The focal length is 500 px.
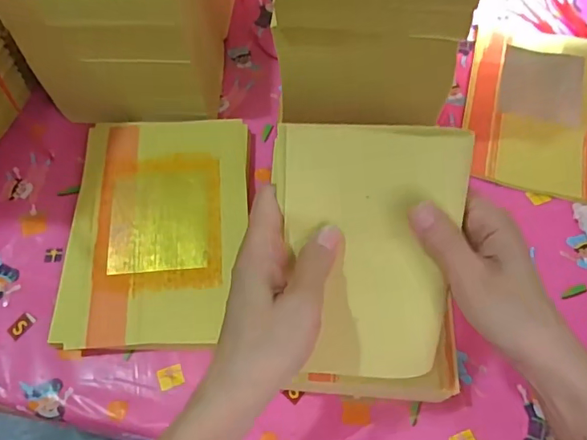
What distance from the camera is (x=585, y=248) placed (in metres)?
0.49

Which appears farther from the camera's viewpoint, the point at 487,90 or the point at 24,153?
the point at 487,90

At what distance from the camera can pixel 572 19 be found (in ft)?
2.05

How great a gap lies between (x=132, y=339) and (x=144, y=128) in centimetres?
22.0

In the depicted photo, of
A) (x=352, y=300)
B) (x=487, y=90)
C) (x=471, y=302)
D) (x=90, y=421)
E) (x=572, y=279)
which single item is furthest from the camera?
(x=487, y=90)

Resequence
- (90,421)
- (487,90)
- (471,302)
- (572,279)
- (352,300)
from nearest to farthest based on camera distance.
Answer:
(471,302) → (352,300) → (90,421) → (572,279) → (487,90)

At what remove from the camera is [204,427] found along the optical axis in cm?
25.5

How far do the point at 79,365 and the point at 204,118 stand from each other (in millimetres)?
270

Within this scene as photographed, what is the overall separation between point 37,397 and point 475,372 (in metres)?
0.37

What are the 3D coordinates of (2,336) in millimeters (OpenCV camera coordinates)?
(-254, 102, 433)

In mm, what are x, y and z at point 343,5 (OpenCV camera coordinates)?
(39, -170, 393)

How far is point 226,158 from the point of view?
0.51m

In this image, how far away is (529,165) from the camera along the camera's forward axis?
20.56 inches

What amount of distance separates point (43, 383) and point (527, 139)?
1.750 feet

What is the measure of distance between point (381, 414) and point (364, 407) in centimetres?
1.5

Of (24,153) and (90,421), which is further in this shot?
(24,153)

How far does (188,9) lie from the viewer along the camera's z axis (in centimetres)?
45.4

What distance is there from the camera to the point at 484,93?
1.890 feet

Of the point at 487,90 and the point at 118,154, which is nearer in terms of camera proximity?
the point at 118,154

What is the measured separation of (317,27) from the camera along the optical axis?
416 millimetres

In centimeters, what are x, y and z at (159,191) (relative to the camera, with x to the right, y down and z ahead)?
(-13.2, -2.8, 48.6)

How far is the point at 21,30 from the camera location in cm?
43.8

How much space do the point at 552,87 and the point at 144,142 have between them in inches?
18.36
